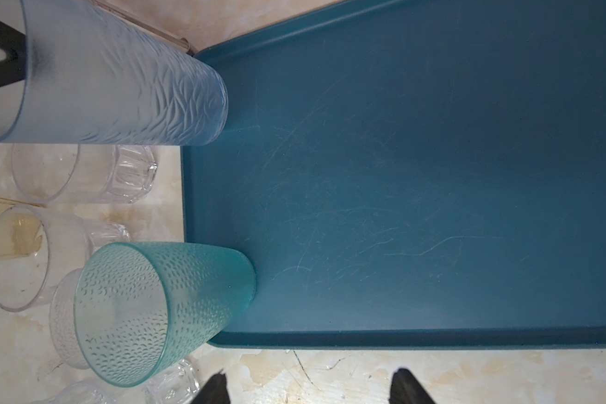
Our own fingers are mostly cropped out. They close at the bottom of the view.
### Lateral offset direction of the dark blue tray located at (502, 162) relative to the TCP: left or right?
right

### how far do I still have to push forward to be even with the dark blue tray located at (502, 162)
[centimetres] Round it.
17 centimeters

